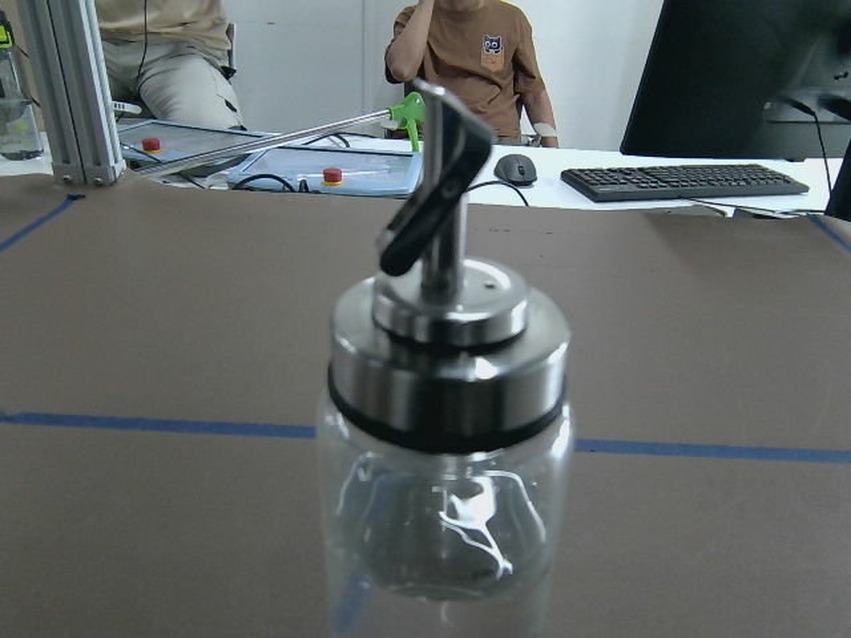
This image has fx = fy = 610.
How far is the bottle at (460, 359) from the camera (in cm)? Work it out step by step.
Actual size ≈ 4.8 cm
Endpoints: (331, 359), (565, 359)
Size in pixels = 565 − 331 = 234 px
Depth = focal length × actual size ÷ size in pixels = 610 × 4.8 ÷ 234 = 12.5 cm
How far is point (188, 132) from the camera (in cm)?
118.1
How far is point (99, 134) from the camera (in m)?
0.632
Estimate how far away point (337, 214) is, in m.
0.641
